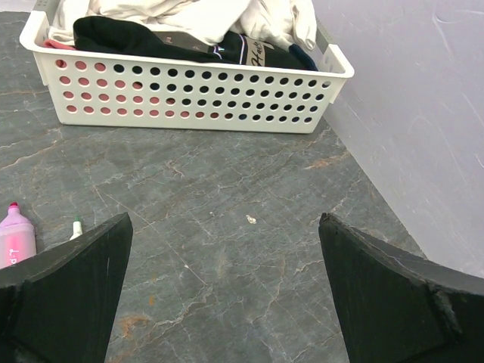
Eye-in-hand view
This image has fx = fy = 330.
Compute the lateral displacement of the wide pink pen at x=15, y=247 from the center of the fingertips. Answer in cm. Roughly 13.9 centimetres left.
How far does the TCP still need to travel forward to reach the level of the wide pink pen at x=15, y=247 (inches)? Roughly 0.8 inches ahead of the tips.
